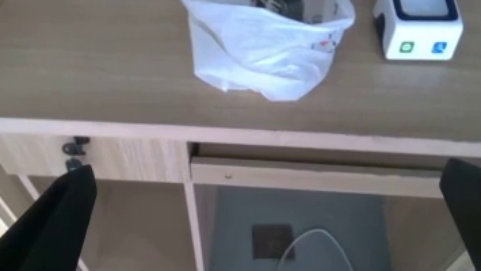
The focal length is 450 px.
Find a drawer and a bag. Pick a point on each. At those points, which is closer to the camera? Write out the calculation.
Drawer: at (133, 160), depth ≈ 62.6 cm
Bag: at (262, 53), depth ≈ 52.0 cm
Depths: 52.0 < 62.6
Answer: bag
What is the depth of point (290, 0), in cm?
53.2
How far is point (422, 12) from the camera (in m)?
0.58
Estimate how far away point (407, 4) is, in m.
0.59
